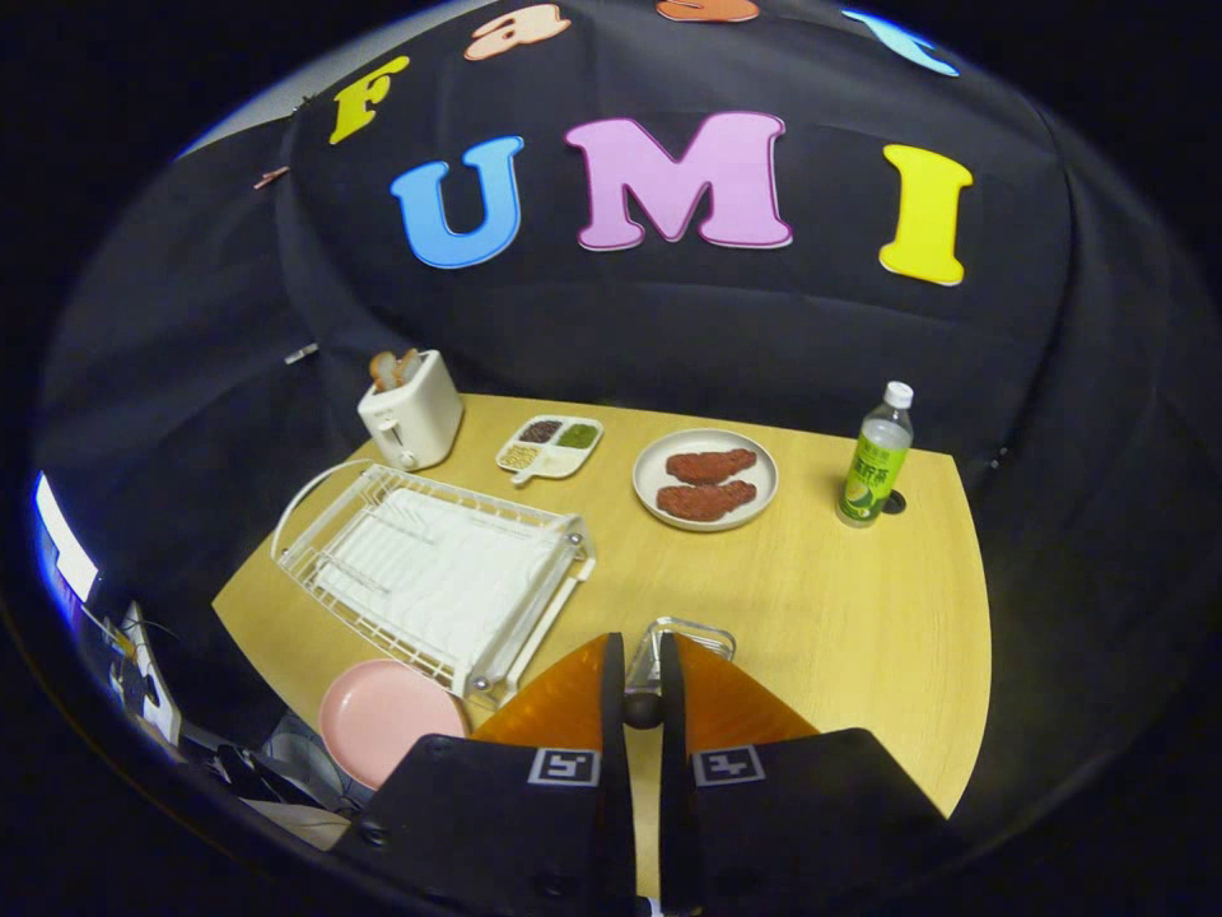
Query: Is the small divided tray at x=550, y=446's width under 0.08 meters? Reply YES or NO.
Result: NO
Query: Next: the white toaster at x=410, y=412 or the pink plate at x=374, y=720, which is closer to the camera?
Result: The pink plate, it seems.
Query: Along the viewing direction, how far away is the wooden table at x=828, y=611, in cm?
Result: I'd say 40.5 centimeters.
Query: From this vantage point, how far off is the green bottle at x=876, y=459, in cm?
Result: The depth is 41.9 centimeters.
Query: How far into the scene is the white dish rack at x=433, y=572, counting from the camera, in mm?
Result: The depth is 478 millimeters.
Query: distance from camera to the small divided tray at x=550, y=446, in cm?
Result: Roughly 66.1 centimeters from the viewpoint.
